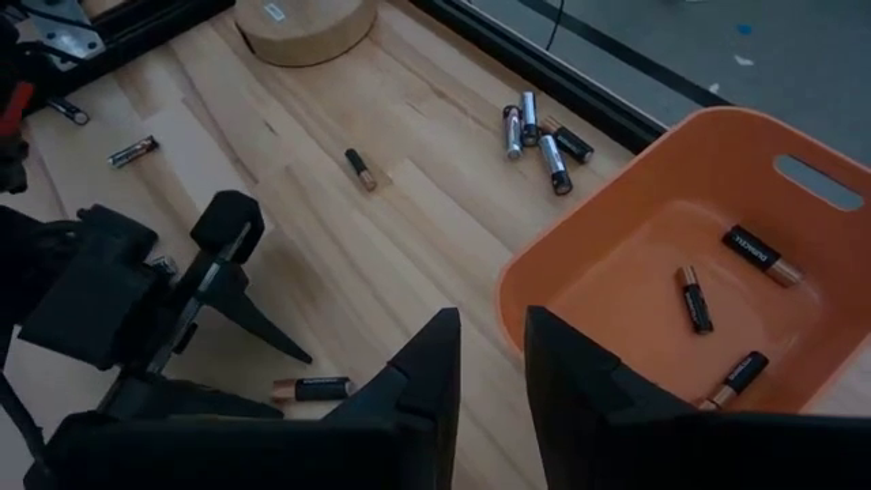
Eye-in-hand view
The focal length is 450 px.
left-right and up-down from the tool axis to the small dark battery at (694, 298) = Right 14.9 centimetres and down 7.2 centimetres.
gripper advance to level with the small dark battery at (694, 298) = 15.1 centimetres.
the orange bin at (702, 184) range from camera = 29.9 centimetres.
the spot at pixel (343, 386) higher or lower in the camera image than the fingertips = Lower.
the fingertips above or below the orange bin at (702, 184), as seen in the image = Below.
